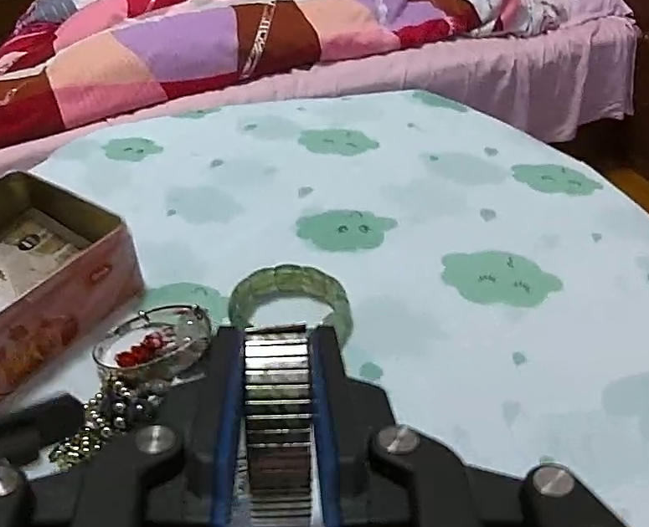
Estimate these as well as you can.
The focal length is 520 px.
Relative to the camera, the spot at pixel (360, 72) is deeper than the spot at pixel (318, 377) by 36.3 inches.
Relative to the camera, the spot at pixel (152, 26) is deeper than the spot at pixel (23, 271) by 24.6 inches.
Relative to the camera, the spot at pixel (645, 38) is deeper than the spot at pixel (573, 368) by 38.7 inches.
